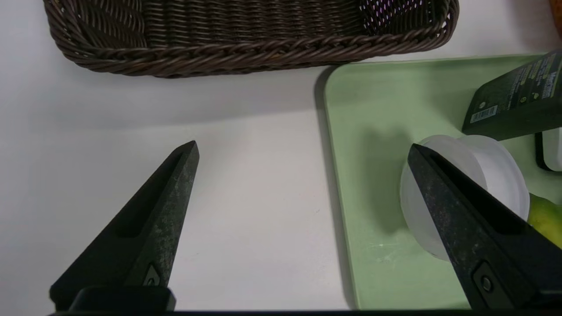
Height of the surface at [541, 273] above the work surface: 8.7in
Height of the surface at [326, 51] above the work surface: 3.8in
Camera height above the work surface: 11.1in
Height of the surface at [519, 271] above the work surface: 8.7in
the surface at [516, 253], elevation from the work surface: 8.6in
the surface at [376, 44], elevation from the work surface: 3.8in
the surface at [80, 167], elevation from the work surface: 0.0in
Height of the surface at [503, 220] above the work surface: 8.2in
